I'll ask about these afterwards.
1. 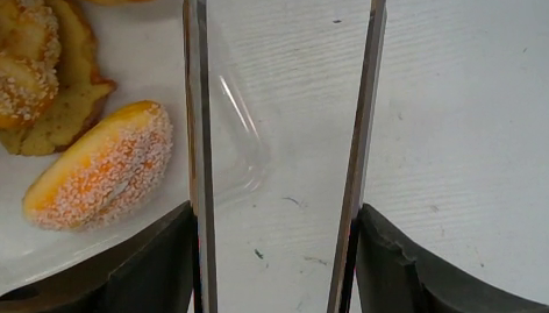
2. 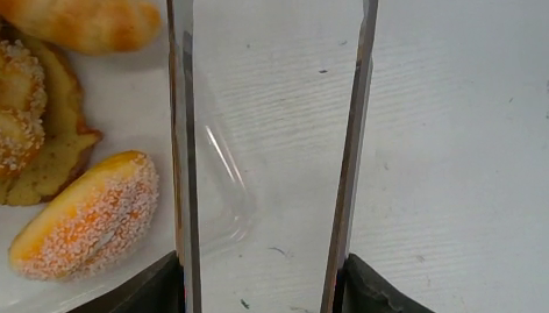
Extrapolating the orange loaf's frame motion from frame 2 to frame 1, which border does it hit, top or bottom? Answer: top
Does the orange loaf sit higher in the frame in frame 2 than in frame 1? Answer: no
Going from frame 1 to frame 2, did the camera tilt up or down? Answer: up
